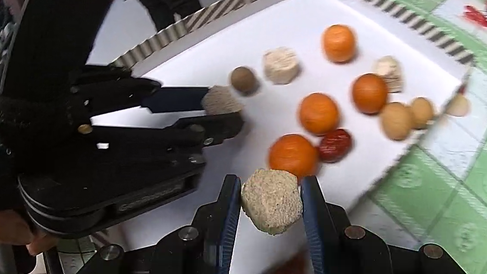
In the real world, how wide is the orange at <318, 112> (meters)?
~0.029 meters

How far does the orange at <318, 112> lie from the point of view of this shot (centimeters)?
~18.1 centimeters

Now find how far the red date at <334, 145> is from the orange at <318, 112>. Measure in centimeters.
~2.6 centimeters

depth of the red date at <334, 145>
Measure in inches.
~6.8 inches

